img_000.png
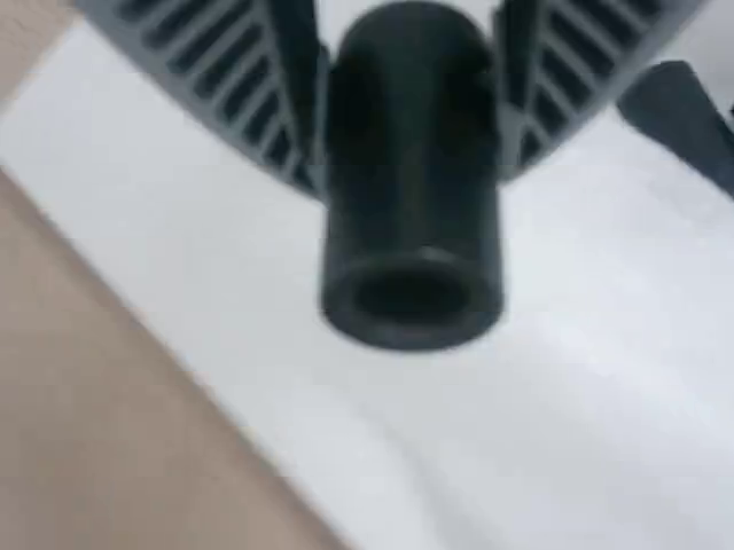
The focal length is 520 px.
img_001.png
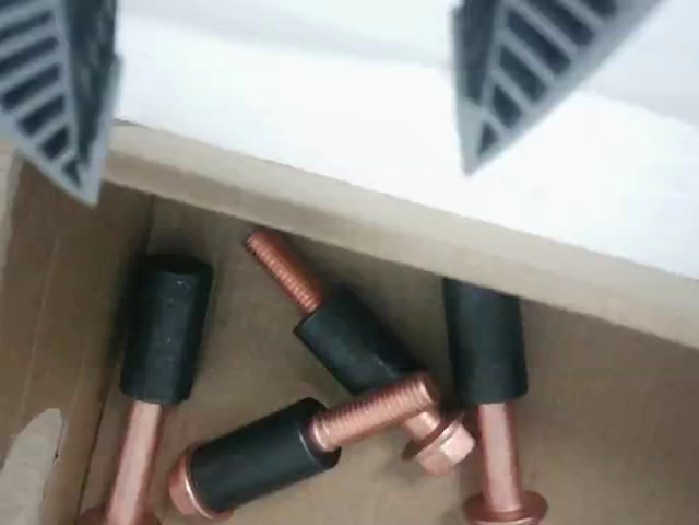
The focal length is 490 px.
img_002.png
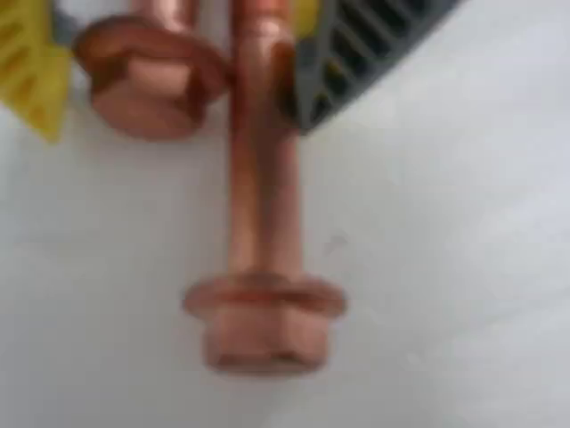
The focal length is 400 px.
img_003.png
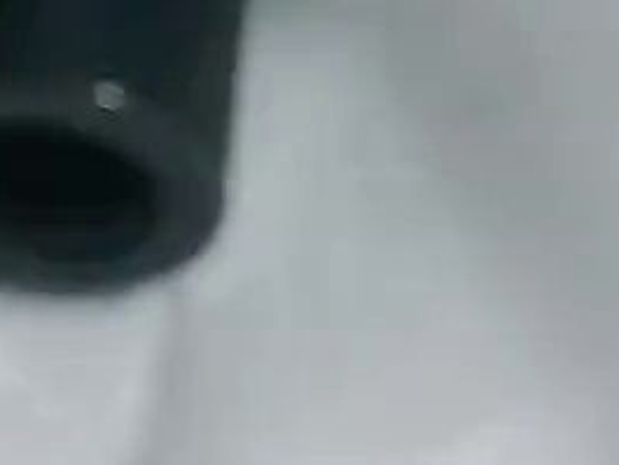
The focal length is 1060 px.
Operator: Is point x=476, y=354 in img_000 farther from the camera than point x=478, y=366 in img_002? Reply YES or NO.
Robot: YES
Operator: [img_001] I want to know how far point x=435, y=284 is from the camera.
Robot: Roughly 23.1 cm
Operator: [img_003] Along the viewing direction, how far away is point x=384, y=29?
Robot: Roughly 10.2 cm
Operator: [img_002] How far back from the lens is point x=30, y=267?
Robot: Roughly 12.9 cm
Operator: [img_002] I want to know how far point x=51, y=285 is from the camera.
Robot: Roughly 13.0 cm
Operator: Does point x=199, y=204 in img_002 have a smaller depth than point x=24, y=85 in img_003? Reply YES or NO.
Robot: NO
